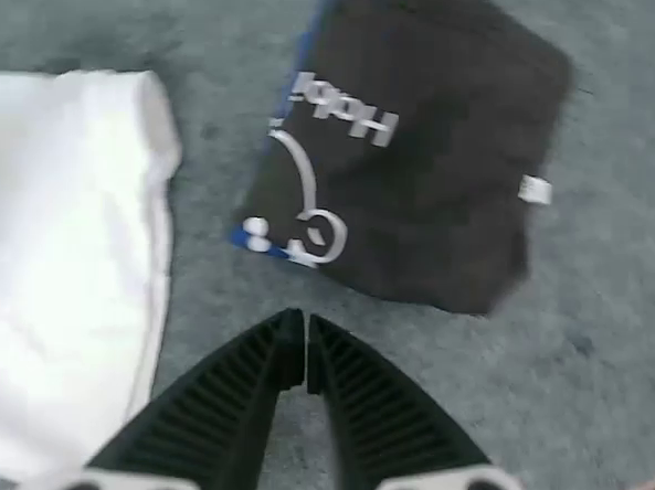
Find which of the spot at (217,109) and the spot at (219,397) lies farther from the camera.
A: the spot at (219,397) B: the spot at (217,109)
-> B
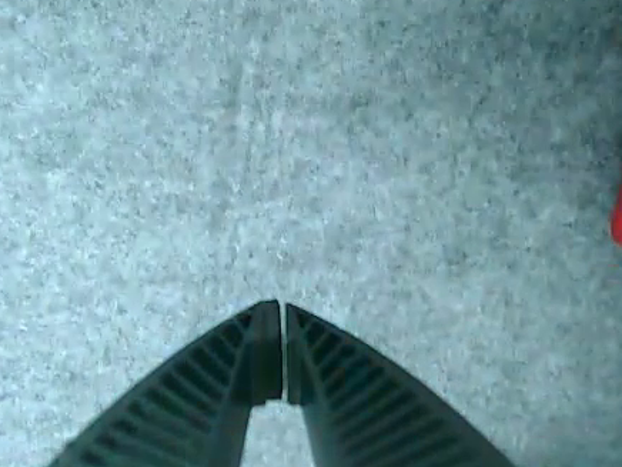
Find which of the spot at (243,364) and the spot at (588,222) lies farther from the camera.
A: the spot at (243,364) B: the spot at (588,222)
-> B
